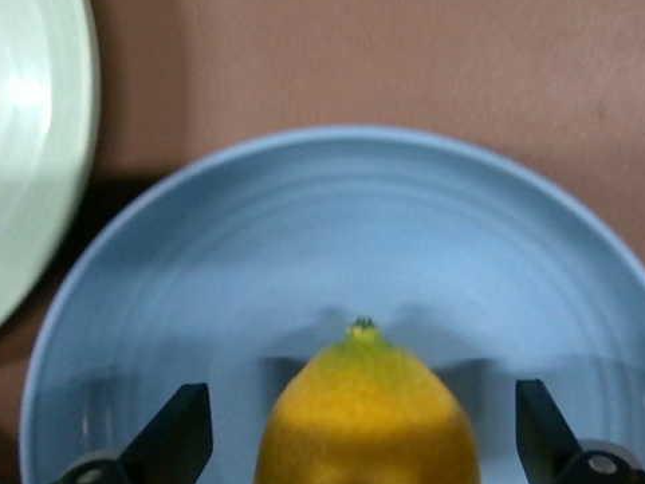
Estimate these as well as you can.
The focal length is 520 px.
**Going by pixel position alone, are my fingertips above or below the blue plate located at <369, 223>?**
Below.

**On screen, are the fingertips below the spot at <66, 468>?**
No.

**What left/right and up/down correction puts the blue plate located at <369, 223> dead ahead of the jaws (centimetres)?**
0.2 cm to the right; 5.3 cm up.

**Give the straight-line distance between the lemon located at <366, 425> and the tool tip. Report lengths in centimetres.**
About 4.4 cm.

